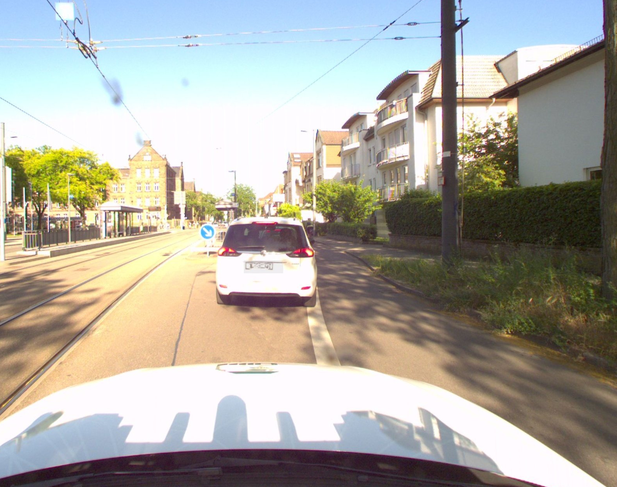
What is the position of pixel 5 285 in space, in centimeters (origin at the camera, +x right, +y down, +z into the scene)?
(-784, 112, 863)

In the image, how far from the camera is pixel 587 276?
5862 millimetres

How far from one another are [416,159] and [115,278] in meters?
21.3

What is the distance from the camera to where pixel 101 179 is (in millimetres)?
51371

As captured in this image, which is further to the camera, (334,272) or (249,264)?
(334,272)

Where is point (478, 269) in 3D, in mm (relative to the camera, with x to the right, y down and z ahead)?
(3069, 441, 7777)

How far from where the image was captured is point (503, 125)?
21.9 meters

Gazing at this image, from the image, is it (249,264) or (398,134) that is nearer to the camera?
(249,264)

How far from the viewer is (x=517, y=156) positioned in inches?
779

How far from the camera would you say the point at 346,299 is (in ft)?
25.6

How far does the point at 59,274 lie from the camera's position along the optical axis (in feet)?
34.6

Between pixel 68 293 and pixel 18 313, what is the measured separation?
176 centimetres

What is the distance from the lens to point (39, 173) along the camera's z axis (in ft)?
162

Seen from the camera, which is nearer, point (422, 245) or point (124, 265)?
point (124, 265)

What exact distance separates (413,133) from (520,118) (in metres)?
8.32

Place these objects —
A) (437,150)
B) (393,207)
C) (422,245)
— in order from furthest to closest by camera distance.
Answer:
1. (437,150)
2. (393,207)
3. (422,245)

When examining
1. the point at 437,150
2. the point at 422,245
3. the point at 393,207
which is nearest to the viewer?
the point at 422,245

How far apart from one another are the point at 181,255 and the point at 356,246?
10.4m

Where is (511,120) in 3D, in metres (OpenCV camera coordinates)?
(9.94, -6.18, 20.84)

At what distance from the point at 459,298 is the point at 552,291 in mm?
1277

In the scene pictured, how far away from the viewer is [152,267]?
40.9 feet

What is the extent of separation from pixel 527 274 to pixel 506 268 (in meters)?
0.64

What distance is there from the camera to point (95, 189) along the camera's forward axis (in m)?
48.7
